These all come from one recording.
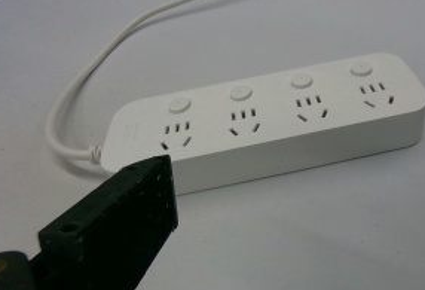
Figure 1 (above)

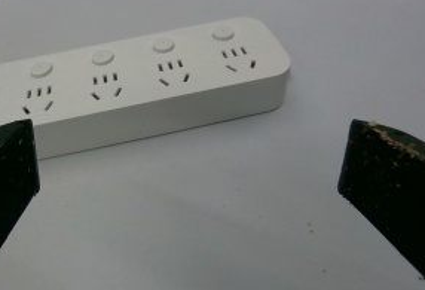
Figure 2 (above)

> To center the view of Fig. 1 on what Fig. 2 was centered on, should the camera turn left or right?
Right.
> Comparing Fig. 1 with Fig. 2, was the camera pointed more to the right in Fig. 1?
No.
